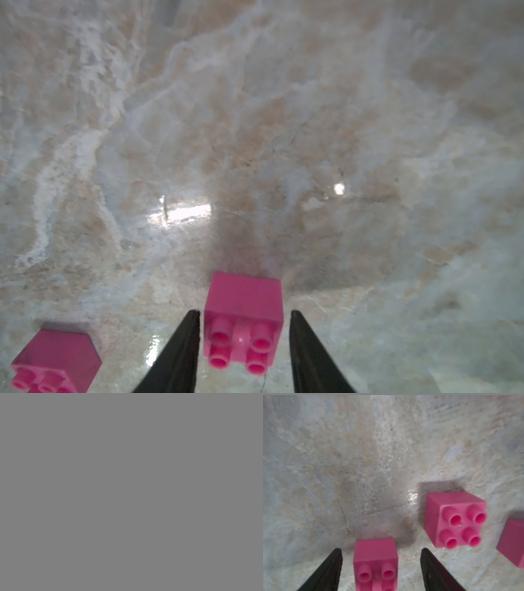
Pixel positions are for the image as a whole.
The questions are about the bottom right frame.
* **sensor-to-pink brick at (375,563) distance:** 84 mm
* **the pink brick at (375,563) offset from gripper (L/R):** Left by 4 mm
